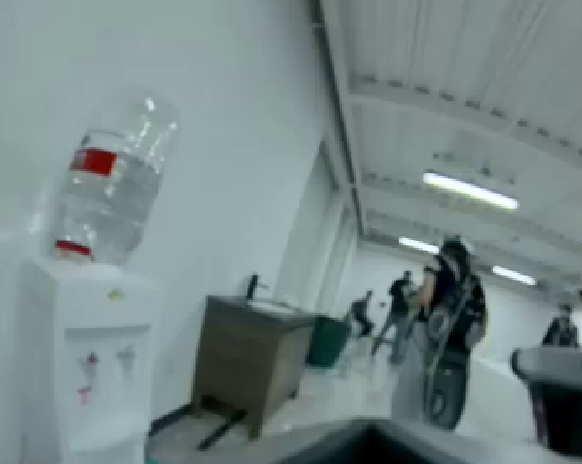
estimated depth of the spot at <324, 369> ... 263 centimeters.
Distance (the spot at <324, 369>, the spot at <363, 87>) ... 298 centimeters.
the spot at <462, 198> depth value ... 332 centimeters.
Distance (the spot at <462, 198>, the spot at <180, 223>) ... 374 centimeters.
